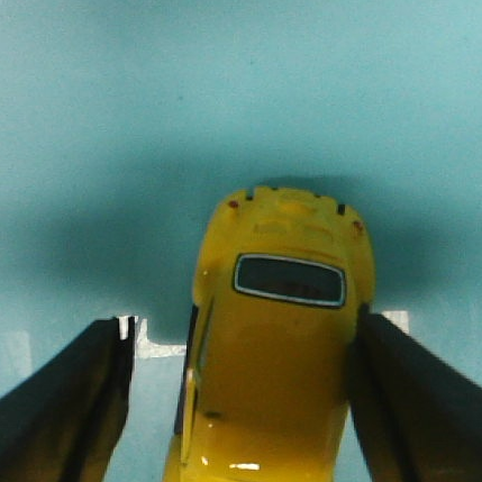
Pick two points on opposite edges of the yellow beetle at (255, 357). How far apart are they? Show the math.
Physical size ≈ 3.4 cm
Edge pixels: (188, 347), (342, 371)
Size in the image = √((342 − 188)² + (371 − 347)²) = 156 px
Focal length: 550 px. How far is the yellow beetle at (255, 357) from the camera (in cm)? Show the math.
Distance from the camera = focal length × physical size / size in the image = 550 × 3.4 / 156 = 12.0 cm
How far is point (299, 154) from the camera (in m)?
0.16
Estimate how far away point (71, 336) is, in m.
0.17
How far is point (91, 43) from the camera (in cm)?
15.9
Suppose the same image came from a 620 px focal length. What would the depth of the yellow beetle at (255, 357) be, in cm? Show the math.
Distance from the camera = focal length × physical size / size in the image = 620 × 3.4 / 156 = 13.5 cm
